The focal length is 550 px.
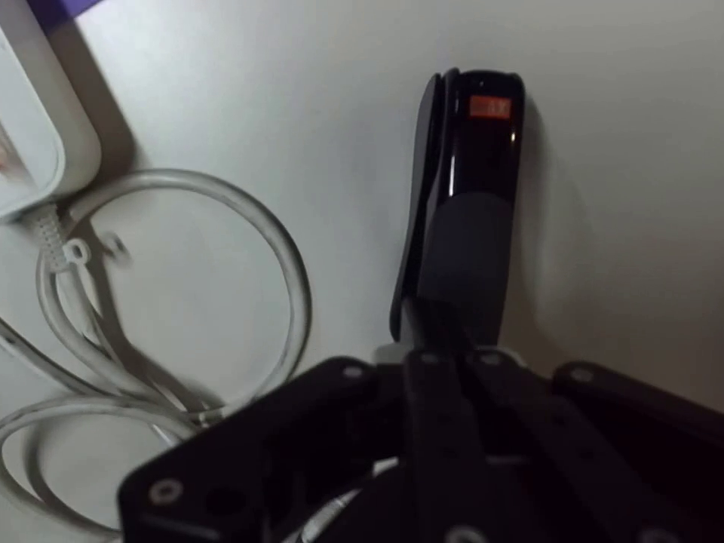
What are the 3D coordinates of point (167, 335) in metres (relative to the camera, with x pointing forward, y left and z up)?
(0.275, 0.099, -0.032)

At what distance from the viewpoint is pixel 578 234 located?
0.27m

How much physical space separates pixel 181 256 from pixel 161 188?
3.3 cm

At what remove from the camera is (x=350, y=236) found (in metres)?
0.27

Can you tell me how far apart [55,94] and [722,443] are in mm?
240

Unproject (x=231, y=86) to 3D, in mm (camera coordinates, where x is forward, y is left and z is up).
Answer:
(244, 58, 83)

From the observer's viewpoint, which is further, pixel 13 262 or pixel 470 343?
pixel 13 262

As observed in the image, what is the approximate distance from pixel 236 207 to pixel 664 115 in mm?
196

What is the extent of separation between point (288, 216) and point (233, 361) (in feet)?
0.27

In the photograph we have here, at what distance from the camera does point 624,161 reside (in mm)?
260

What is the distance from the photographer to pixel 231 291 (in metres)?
0.27

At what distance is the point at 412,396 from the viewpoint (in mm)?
107

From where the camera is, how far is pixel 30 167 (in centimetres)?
20.9

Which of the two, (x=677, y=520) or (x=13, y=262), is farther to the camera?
(x=13, y=262)

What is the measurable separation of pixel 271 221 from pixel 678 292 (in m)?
0.20

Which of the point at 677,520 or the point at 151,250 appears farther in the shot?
the point at 151,250

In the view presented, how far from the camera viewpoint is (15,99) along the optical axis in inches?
7.97

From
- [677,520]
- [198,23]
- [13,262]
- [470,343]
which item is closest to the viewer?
[677,520]

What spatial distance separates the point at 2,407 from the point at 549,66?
31.9 cm

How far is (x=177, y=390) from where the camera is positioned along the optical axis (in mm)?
284

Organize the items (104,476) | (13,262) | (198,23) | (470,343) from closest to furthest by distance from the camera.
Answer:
(470,343) → (198,23) → (13,262) → (104,476)

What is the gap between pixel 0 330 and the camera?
26.6 cm

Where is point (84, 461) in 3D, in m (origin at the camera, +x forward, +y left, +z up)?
(0.294, 0.152, -0.104)
